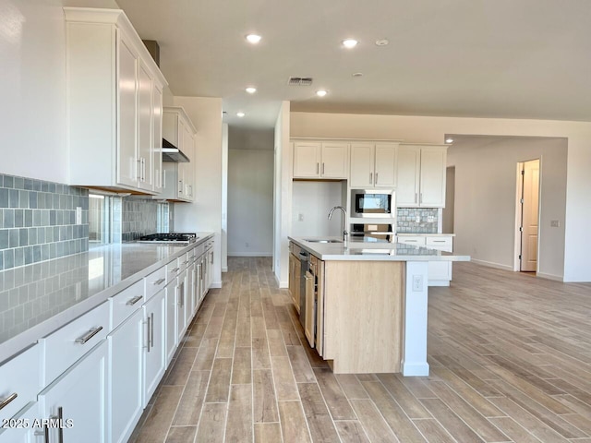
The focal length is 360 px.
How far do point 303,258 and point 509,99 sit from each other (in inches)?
167

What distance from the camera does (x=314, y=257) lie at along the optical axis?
9.75 feet

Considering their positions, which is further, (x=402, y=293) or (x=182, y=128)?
(x=182, y=128)

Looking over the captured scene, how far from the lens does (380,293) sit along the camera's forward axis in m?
2.69

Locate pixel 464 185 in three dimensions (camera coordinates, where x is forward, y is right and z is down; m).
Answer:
(9.20, 4.28, -0.90)

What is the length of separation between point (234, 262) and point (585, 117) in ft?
24.4

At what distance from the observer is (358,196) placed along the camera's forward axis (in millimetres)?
5844

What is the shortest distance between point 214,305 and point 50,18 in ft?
11.0

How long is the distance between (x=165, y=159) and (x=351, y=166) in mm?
2882

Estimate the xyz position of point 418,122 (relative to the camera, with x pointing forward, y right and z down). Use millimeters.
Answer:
(6426, 2176, -1753)

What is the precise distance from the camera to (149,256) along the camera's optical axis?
7.79 feet

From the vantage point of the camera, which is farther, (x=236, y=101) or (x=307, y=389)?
(x=236, y=101)

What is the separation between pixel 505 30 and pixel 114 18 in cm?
330

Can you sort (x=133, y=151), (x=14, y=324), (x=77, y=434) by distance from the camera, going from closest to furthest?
1. (x=14, y=324)
2. (x=77, y=434)
3. (x=133, y=151)

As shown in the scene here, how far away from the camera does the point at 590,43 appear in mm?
3621

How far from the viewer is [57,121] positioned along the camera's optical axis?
2152 mm

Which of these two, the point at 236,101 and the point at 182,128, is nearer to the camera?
the point at 182,128

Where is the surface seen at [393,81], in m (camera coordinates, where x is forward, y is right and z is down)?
(4.70, 1.27, -1.80)

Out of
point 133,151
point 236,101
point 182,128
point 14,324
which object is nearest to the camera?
point 14,324

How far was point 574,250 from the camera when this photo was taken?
21.6 ft

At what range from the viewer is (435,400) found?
2314mm

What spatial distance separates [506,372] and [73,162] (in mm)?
3374

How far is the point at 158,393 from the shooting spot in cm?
233
